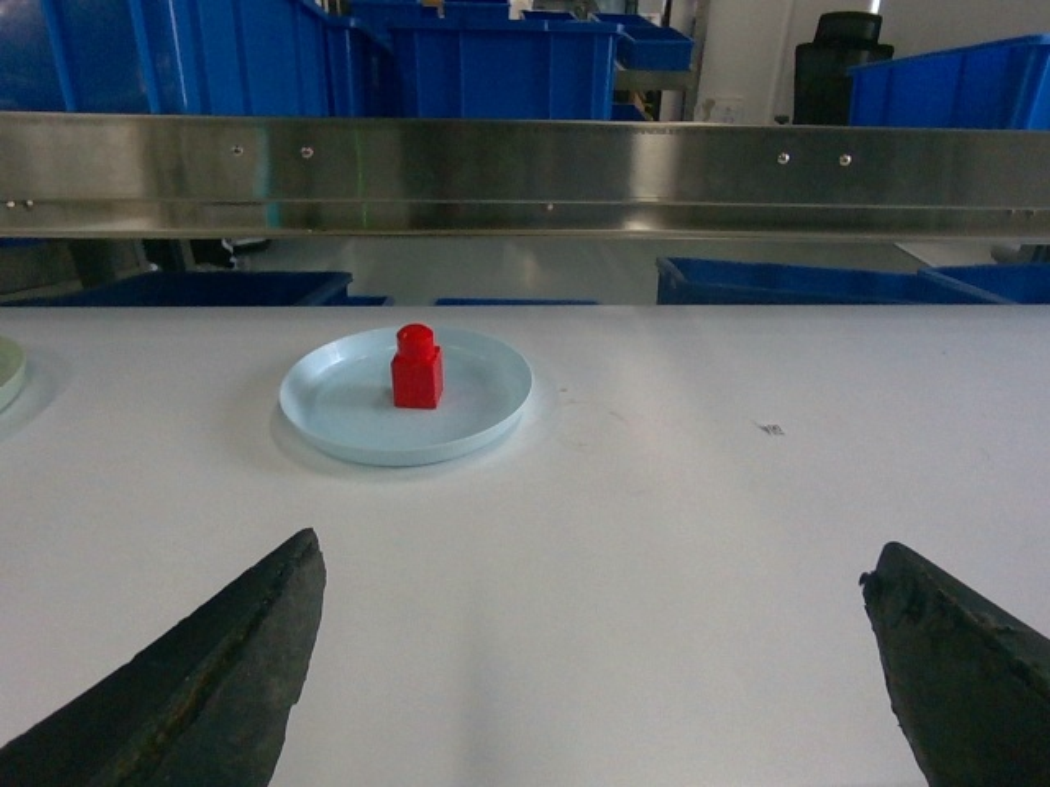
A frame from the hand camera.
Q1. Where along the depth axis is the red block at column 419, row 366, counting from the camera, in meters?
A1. 0.457 m

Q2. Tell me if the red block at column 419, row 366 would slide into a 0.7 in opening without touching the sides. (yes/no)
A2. no

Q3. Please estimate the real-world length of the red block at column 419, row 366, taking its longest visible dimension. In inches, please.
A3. 2.4 in

